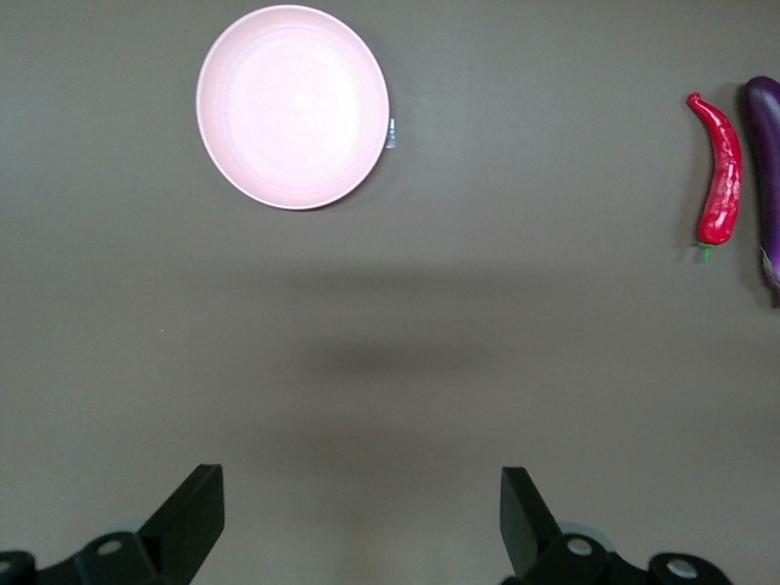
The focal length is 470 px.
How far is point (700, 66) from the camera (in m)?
0.48
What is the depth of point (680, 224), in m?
0.52
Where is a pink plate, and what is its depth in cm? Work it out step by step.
Pixel: (293, 107)
Edges: (220, 35), (364, 179)
Span in the image = √((364 - 220)² + (179 - 35)²) = 204 px
Real span ≈ 20.1 cm
Distance = focal length × real span / span in the image = 470 × 20.1 / 204 = 46.3 cm
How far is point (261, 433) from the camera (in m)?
0.60
